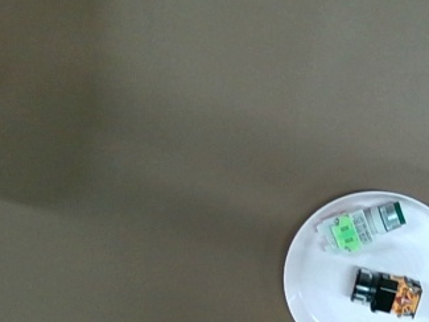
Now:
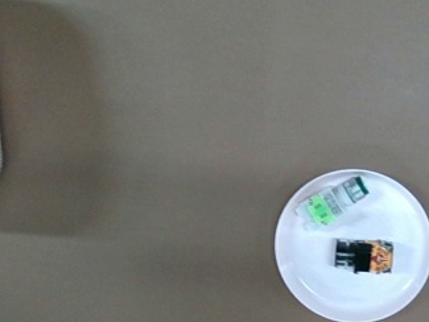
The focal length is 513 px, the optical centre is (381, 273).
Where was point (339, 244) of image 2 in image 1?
[361, 275]
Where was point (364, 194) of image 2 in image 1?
[401, 224]
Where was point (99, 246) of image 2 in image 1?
[73, 224]
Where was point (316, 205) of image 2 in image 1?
[342, 227]
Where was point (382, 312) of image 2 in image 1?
out of view
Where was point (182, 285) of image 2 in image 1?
[166, 287]
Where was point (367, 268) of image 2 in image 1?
[388, 309]
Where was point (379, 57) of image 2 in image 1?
out of view
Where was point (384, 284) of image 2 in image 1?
out of view
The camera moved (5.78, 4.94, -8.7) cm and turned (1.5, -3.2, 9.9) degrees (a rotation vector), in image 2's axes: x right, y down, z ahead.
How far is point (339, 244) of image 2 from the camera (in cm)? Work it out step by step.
In image 1: (361, 275)
Lens distortion: small
Without the rotation = (361, 275) rotated by (-1.5, 3.2, -9.9) degrees = (391, 289)
Shift in x = 391 - 339 = 52 px
Pixels from centre = 391 - 381 = 10 px
Depth = (focal length * move right - pixels from centre * move ahead) / shift = (513 * 5.78 - 10 * (-8.7)) / 52 = (2965.14 - (-87)) / 52 = 3052.14 / 52 = 58.7 cm
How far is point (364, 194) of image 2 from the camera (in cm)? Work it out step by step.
In image 1: (401, 224)
Lens distortion: small
Without the rotation = (401, 224) rotated by (-1.5, 3.2, -9.9) degrees = (422, 232)
Shift in x = 422 - 364 = 58 px
Pixels from centre = 422 - 381 = 41 px
Depth = (focal length * move right - pixels from centre * move ahead) / shift = (513 * 5.78 - 41 * (-8.7)) / 58 = (2965.14 - (-356.7)) / 58 = 3321.84 / 58 = 57.3 cm
